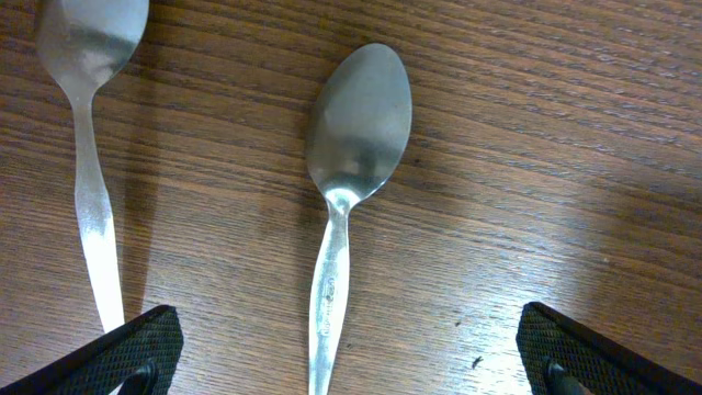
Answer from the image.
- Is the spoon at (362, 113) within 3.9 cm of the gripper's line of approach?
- No.
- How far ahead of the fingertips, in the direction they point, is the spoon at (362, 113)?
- ~3.0 cm.
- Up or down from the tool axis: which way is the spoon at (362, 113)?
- Up.
